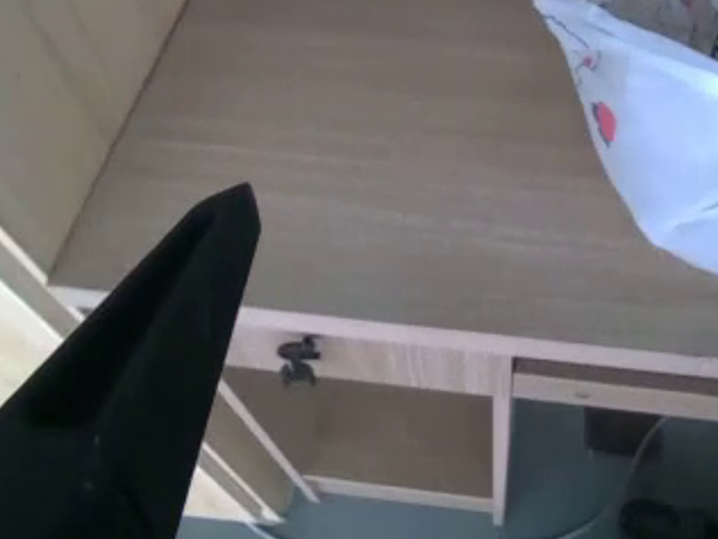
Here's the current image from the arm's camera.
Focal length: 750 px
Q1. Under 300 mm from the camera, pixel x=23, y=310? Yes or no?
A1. no

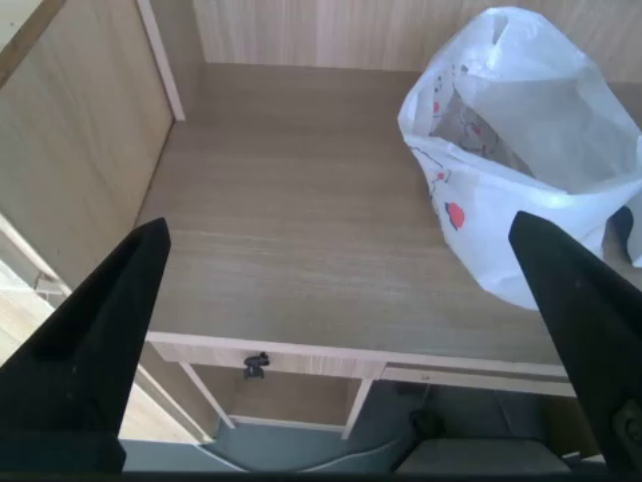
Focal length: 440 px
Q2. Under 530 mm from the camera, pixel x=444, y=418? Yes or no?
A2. no

